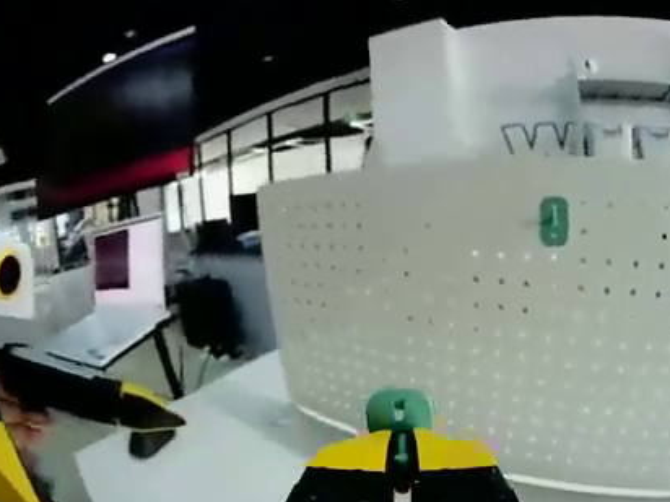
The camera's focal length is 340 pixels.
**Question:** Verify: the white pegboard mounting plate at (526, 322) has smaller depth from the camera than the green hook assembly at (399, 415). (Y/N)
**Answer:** N.

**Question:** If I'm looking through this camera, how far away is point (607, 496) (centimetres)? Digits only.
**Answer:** 22.7

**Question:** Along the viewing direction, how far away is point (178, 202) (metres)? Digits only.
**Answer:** 5.665

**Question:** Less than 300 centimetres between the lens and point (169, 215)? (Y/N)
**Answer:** N.

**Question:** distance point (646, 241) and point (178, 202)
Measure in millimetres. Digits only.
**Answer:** 6333

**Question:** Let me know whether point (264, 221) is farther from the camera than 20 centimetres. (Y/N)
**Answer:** Y.

